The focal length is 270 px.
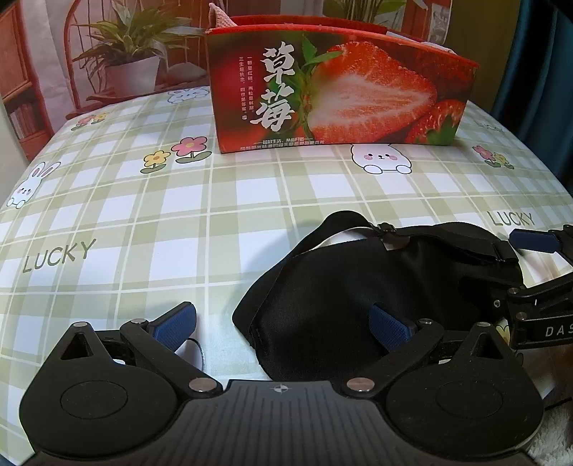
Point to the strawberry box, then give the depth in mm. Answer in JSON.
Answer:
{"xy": [340, 97], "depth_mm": 221}

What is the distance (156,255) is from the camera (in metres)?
0.17

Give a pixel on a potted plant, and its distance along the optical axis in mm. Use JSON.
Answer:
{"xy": [129, 53], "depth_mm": 383}

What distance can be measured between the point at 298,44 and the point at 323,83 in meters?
0.04

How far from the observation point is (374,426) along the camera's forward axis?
1.72 inches

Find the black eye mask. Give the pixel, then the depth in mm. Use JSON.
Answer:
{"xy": [358, 287], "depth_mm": 152}

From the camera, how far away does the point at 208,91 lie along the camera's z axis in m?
0.38

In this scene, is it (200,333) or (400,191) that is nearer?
(200,333)

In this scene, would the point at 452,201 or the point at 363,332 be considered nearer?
the point at 363,332

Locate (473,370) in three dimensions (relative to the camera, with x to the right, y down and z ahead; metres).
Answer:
(0.054, 0.036, 0.053)

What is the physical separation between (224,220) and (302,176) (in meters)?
0.08

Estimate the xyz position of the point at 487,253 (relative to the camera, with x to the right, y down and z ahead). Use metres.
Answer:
(0.132, 0.007, 0.132)

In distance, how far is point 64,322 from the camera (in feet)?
0.45

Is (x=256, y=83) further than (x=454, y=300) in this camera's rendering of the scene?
Yes

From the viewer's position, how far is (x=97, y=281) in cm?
15.8

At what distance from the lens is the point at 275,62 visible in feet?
0.61

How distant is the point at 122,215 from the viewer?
0.20 metres

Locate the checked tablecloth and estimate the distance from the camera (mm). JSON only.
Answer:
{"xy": [150, 215], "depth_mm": 199}

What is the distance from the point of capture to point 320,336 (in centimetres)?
13.7

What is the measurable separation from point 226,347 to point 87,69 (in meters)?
0.66

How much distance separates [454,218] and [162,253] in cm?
24.3
